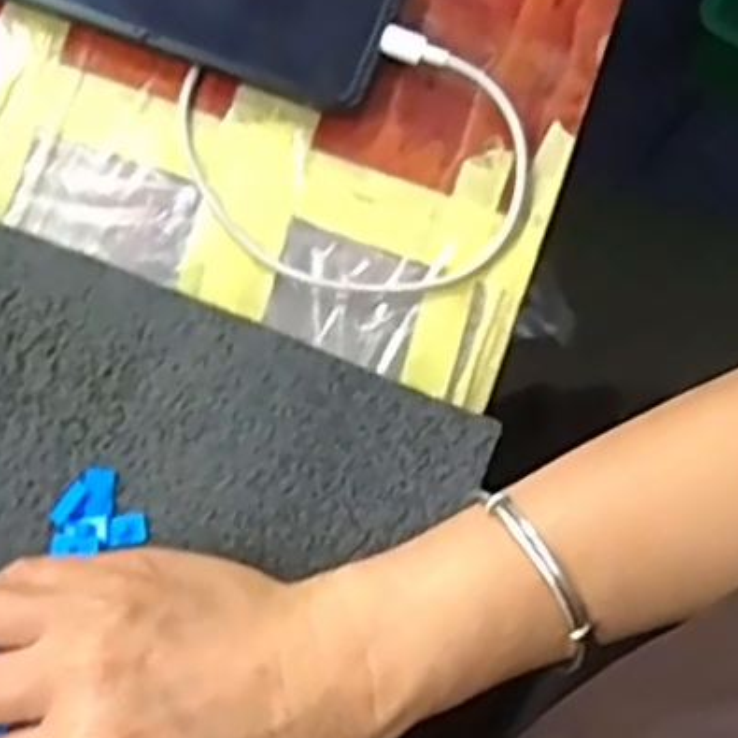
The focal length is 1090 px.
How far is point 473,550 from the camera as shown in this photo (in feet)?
1.119

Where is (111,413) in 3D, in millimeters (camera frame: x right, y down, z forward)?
(-89, 15, 371)

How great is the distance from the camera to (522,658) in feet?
1.093

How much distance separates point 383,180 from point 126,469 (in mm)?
153

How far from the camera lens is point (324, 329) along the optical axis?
41.0cm

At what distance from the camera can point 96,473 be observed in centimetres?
36.4

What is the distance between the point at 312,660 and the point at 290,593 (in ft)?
0.079

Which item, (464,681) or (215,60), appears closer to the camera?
(464,681)

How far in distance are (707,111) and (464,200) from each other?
2.413 ft

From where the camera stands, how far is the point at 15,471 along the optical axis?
0.365m

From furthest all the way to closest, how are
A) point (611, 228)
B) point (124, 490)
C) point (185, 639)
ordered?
point (611, 228) > point (124, 490) > point (185, 639)

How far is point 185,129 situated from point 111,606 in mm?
199

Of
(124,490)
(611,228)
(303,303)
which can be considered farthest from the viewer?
(611,228)

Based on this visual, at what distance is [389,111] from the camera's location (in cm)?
43.9

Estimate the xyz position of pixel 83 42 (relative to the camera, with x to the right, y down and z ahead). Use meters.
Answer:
(-0.115, -0.132, 0.434)

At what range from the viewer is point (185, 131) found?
0.426 meters

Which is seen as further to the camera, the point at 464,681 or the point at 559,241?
the point at 559,241

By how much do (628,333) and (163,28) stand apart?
38.21 inches

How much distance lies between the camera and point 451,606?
1.083ft

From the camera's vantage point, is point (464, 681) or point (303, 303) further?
point (303, 303)

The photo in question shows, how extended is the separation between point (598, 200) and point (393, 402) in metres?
0.879

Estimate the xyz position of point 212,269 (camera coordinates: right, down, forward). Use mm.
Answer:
(-59, -37, 410)

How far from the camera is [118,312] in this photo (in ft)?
1.232
